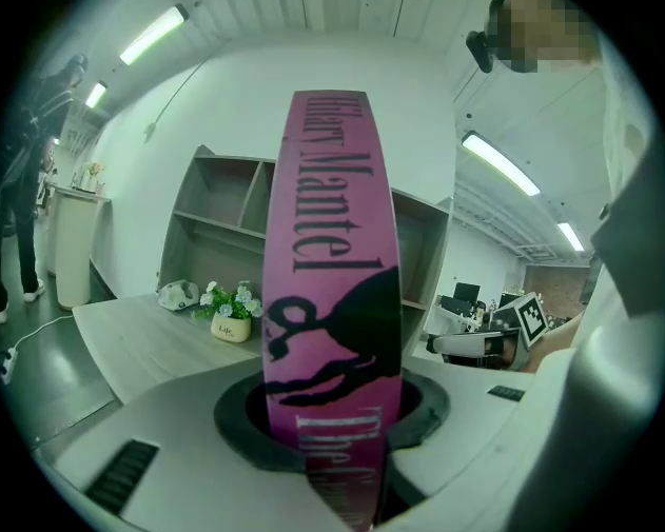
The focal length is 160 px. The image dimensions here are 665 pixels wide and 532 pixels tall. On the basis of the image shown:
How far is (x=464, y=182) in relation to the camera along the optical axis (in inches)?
76.18

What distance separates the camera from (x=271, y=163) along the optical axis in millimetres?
396

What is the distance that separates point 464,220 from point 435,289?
381.2cm

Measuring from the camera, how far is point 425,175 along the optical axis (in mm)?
511

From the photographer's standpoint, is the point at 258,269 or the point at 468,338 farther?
the point at 258,269

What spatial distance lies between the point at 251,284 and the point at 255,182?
13.46 inches

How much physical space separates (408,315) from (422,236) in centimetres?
27.8

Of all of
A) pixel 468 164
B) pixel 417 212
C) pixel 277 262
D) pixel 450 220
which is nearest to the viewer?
pixel 277 262

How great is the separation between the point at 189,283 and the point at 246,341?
327mm

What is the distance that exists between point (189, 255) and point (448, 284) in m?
4.230

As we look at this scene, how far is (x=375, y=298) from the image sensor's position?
8.0cm

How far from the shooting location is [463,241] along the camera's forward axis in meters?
3.127

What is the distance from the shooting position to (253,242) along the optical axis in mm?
506

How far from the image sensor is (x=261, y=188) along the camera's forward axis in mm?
436

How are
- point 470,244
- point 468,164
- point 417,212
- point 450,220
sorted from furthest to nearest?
1. point 470,244
2. point 468,164
3. point 417,212
4. point 450,220

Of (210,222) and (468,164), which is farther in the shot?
(468,164)

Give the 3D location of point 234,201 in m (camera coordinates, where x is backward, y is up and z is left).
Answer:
(-0.518, 0.241, 0.367)

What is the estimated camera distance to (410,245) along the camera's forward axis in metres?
0.516

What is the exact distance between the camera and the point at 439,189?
0.512 metres

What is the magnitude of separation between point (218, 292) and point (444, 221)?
680 mm

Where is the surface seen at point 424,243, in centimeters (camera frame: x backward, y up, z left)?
(-49.5, 7.6, -31.2)

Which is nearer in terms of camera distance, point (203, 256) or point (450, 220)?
point (450, 220)

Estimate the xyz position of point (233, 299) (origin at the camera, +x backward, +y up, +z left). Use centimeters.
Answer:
(-40.5, -9.6, 28.1)
